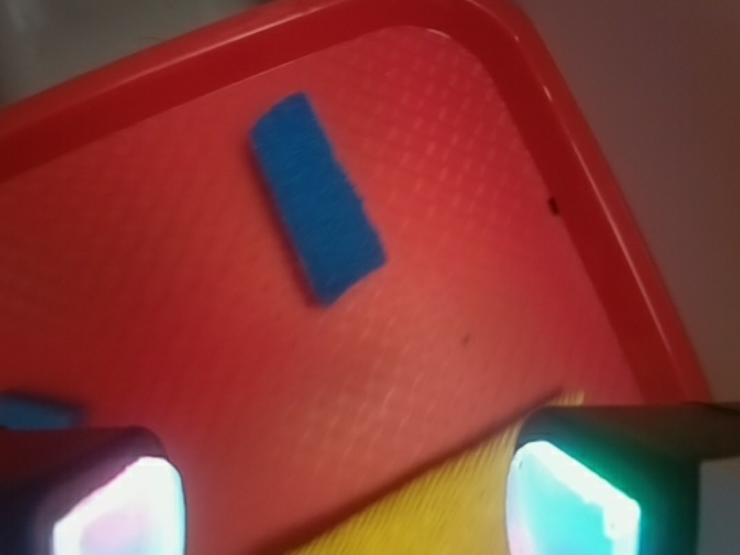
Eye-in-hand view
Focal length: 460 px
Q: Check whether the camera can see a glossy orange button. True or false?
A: false
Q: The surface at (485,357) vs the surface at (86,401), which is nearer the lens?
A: surface at (86,401)
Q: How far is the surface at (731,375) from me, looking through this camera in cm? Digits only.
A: 18.0
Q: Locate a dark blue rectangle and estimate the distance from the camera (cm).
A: (319,199), 17.6cm
